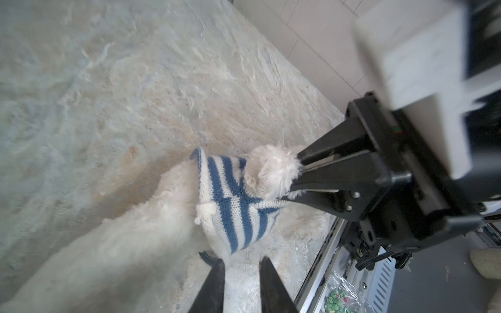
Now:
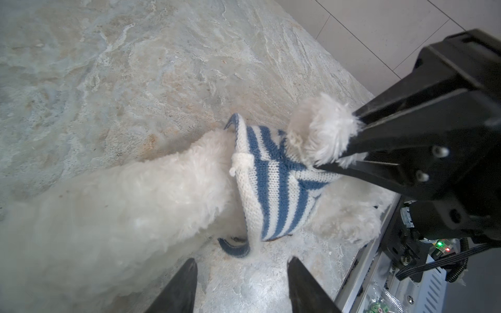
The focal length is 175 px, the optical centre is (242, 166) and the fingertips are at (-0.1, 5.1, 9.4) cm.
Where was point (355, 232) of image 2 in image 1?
[308, 235]
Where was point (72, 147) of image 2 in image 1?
[53, 159]
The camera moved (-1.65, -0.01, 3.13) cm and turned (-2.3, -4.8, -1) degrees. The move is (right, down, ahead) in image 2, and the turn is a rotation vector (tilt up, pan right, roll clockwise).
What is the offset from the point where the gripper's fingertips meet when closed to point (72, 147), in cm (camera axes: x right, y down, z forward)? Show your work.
Match in image 1: (53, 159)
Lens distortion: small
With the camera's turn undone = (53, 159) rotated by (2.3, 4.8, 1) degrees = (82, 150)
Disparity in x = 82 - 72 = 10 px
Pixels from centre = 82 - 242 = -160 px
Depth = (focal length * move right - pixels from centre * move ahead) / disparity = (175 * (-1.65) - (-160) * 3.13) / 10 = (-288.75 - (-500.8)) / 10 = 212.05 / 10 = 21.2 cm
Right of the camera = (x - centre x) * depth / focal length = (72 - 242) * 21.2 / 175 = -20.6 cm
Down from the camera = (y - centre y) * depth / focal length = (147 - 166) * 21.2 / 175 = -2.3 cm
From the fingertips = (right, down, depth) - fingertips = (-20.6, -2.3, 21.2) - (-0.1, 5.1, 9.4) = (-20.5, -7.4, 11.8) cm
Would closing now pinch that exact spot? no
